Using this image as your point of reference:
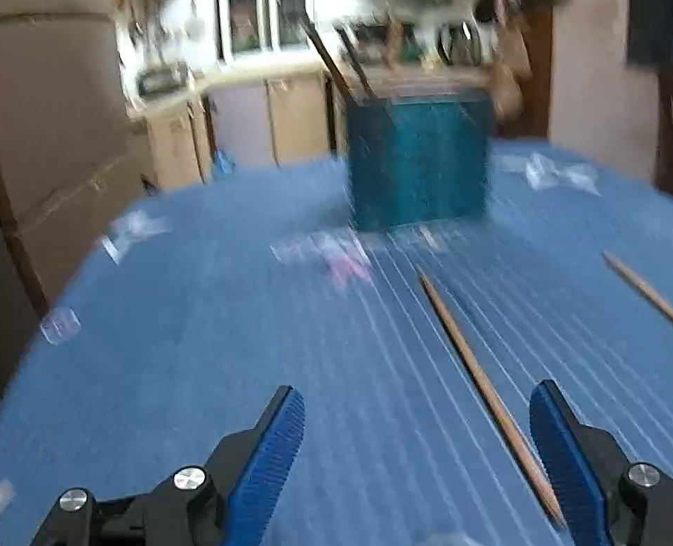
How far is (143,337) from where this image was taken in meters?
0.332

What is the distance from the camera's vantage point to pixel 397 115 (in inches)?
14.15

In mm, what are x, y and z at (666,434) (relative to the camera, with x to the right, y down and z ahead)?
(182, 93, 176)

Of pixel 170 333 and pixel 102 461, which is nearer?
pixel 102 461

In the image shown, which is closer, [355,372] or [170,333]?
[355,372]

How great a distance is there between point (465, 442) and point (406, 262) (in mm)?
201

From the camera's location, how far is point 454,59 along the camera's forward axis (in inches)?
61.25

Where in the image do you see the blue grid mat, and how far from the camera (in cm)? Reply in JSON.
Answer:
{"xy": [206, 358], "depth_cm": 30.1}

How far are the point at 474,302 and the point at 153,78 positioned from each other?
9.790 ft

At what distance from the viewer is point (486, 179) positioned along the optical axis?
1.329 feet

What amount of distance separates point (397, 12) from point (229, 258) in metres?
2.602

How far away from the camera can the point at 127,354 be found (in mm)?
315

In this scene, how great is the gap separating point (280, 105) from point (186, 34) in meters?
1.053

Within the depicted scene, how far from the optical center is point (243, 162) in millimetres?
2933

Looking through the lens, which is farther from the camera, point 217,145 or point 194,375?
point 217,145

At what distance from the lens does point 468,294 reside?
1.068 ft

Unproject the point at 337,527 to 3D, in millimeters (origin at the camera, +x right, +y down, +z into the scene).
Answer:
(-4, 119, 177)

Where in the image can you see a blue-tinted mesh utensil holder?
(419, 163)

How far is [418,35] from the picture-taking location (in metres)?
2.025
